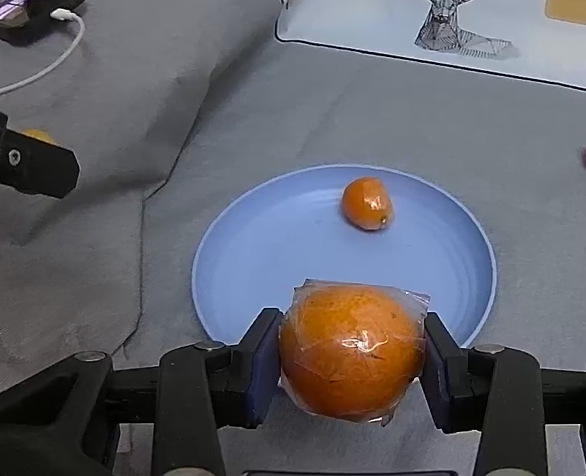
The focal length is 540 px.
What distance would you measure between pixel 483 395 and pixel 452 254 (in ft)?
0.956

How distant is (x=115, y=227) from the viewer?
0.407m

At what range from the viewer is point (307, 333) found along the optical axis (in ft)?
0.410

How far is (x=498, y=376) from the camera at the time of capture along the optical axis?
0.088m

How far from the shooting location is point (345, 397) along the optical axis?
12.0cm

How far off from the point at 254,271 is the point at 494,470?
0.329 m

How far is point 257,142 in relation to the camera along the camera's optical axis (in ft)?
1.649

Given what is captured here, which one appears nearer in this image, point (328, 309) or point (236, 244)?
point (328, 309)

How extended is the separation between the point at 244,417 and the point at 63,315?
26.2 cm

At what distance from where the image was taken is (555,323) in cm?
32.9

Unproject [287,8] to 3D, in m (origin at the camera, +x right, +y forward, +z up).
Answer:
(-0.011, 0.626, 0.278)

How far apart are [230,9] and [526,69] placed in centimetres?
32.8

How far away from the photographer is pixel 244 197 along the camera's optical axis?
40.9 cm

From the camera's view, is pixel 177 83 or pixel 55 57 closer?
pixel 55 57

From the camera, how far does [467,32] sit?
604 millimetres

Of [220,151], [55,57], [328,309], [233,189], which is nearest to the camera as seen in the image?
[328,309]

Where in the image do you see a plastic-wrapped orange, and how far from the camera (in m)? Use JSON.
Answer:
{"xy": [350, 349], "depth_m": 0.120}

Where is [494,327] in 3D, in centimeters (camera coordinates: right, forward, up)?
(12.9, 33.5, -6.0)
